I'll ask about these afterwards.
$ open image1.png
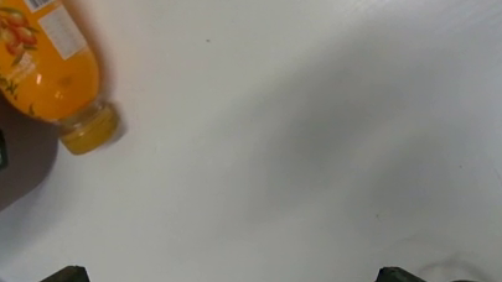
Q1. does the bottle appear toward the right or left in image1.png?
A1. Left.

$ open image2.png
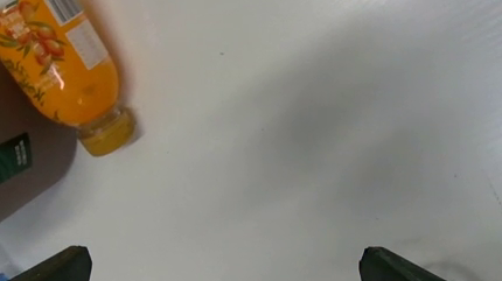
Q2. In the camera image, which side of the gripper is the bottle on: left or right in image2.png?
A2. Left.

